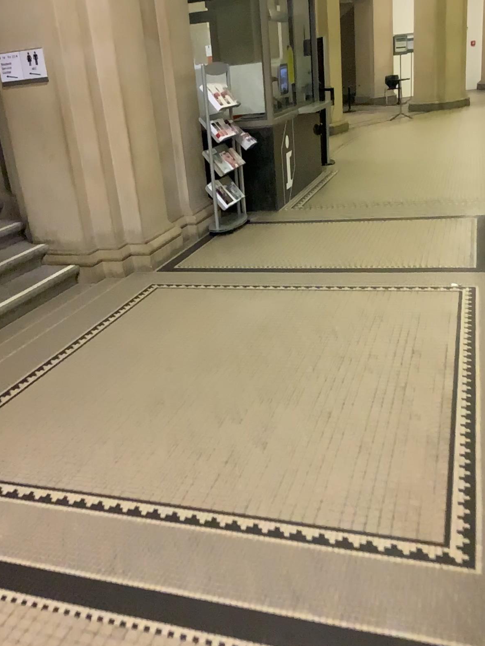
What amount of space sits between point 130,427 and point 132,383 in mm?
468

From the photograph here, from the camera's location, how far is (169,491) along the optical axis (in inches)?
102

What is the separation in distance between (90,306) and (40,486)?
2.21 m

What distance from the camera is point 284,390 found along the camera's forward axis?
10.9 feet

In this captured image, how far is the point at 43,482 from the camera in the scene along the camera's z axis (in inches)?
107

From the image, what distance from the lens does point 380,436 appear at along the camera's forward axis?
284 centimetres

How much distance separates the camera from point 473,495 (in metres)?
2.40

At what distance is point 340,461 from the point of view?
2.69 metres

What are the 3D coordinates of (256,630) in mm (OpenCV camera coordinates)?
(41, 894, 1917)

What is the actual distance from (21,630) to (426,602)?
4.01 ft

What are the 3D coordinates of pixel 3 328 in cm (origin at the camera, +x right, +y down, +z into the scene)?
(-165, 4, 447)

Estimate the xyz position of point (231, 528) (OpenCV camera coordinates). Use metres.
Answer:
(-0.04, 0.74, 2.37)

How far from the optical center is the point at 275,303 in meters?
4.52

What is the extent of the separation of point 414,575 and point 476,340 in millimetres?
1891

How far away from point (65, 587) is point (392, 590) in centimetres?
104

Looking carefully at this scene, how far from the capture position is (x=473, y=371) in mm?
3314

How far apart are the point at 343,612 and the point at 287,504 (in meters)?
0.55

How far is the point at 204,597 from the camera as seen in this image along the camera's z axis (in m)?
2.05
